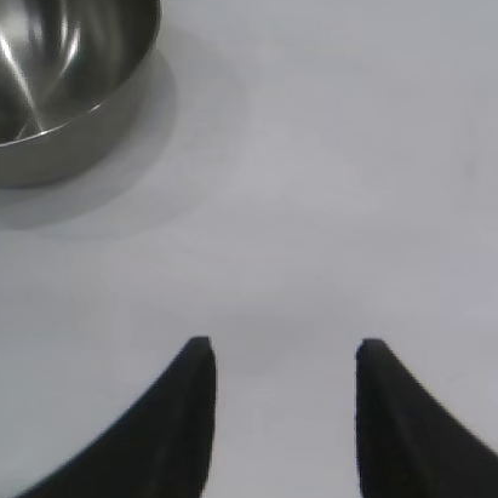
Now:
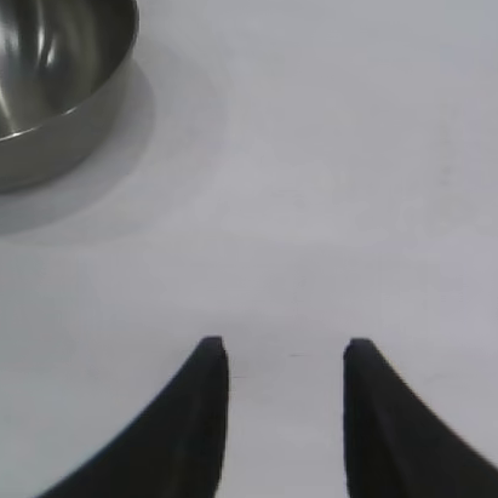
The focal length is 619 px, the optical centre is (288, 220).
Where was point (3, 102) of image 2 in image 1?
[27, 92]
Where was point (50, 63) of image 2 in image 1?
[74, 53]
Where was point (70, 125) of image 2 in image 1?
[94, 122]
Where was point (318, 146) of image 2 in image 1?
[342, 140]
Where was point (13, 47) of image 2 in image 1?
[37, 37]
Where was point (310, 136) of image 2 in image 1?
[335, 130]
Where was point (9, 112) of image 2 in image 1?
[33, 102]
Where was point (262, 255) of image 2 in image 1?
[284, 253]
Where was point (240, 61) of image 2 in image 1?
[264, 50]
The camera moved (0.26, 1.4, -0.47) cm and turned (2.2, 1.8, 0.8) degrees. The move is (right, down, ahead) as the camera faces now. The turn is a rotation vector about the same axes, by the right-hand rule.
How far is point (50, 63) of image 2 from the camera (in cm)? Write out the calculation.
Same point in image 1: (74, 53)
Lens distortion: small
Corrected for the turn = (74, 53) rotated by (-2.2, -1.8, -0.8) degrees = (52, 80)
Parallax in y = 80 − 63 = 17 px
Pixels from centre = 80 − 220 = -140 px
Depth = (focal length × move down − pixels from centre × move ahead) / parallax = (619 × 1.4 − (-140) × (-0.47)) / 17 = (866.6 − 65.8) / 17 = 800.8 / 17 = 47.1 cm
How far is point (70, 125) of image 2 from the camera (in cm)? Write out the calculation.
Same point in image 1: (94, 122)
Lens distortion: small
Corrected for the turn = (94, 122) rotated by (-2.2, -1.8, -0.8) degrees = (72, 148)
Parallax in y = 148 − 125 = 23 px
Pixels from centre = 148 − 220 = -72 px
Depth = (focal length × move down − pixels from centre × move ahead) / parallax = (619 × 1.4 − (-72) × (-0.47)) / 23 = (866.6 − 33.84) / 23 = 832.76 / 23 = 36.2 cm
